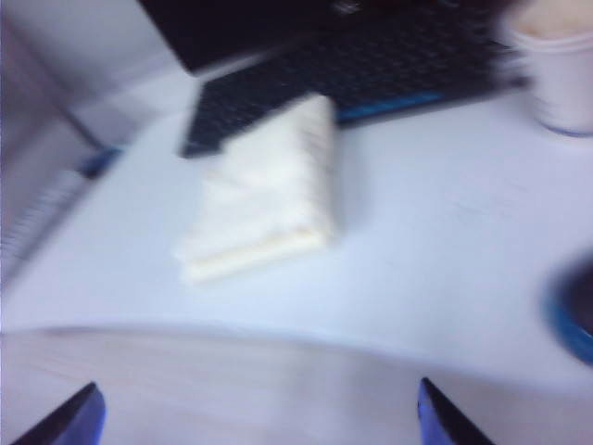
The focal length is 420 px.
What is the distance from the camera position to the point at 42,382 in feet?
1.754

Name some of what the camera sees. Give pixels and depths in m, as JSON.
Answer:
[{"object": "cloth", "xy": [264, 198], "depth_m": 0.400}, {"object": "tabletop", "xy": [445, 241], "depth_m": 0.306}]

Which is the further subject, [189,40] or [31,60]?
[31,60]

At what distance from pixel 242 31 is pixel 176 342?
390 millimetres

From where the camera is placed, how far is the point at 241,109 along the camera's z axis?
58.7 centimetres

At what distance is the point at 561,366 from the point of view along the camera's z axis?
0.217 metres

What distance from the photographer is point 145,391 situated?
1.425 ft

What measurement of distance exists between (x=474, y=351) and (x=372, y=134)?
0.264 metres

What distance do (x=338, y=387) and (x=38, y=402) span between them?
1.307 feet

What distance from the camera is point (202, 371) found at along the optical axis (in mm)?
413

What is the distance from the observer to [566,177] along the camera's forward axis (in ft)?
0.960

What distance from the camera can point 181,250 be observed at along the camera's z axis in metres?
0.413

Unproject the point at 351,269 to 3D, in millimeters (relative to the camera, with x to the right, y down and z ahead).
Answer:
(39, 38, 333)

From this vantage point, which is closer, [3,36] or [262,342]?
[262,342]

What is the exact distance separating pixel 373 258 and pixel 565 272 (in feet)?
0.417

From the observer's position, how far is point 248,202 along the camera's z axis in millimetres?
414

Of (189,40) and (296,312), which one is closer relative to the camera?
(296,312)

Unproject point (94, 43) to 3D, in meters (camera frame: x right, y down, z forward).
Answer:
(-0.384, -0.330, 0.786)
